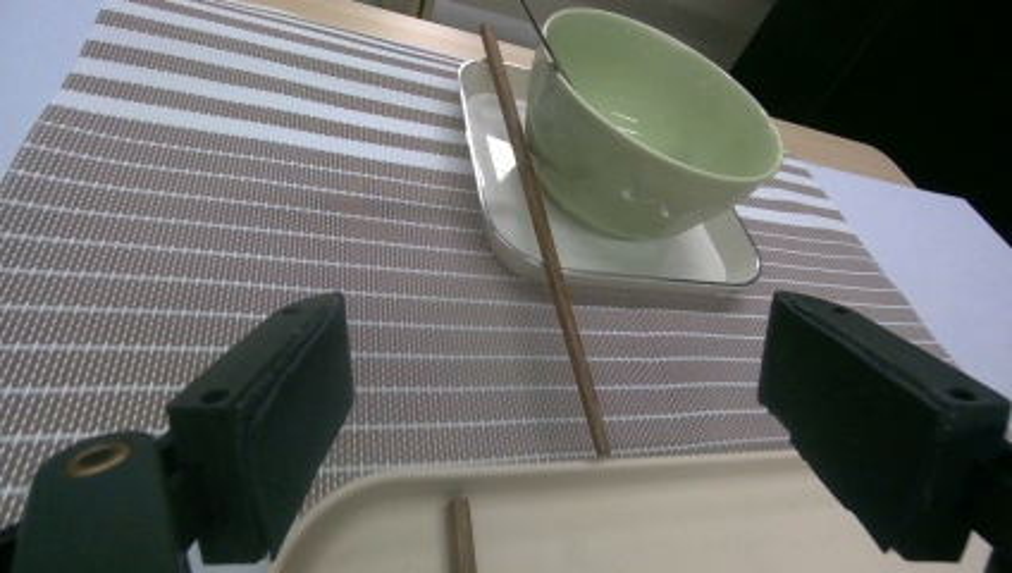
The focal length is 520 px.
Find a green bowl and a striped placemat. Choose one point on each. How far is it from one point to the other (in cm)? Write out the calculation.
Green bowl: at (609, 132), depth ~ 19.1 cm
Striped placemat: at (239, 177), depth ~ 20.2 cm
Gap in the image plane ~ 14.3 cm
Depth gap = 20.2 - 19.1 = 1.1 cm
Total distance = sqrt(gap in the image plane**2 + depth gap**2) = sqrt(14.3**2 + 1.1**2) = 14.3 cm
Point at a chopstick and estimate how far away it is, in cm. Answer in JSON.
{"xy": [533, 187], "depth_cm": 22.3}
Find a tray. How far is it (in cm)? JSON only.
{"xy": [705, 259], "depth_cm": 27.1}
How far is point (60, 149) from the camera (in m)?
0.182
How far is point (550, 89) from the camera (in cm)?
20.5
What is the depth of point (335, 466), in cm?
15.0
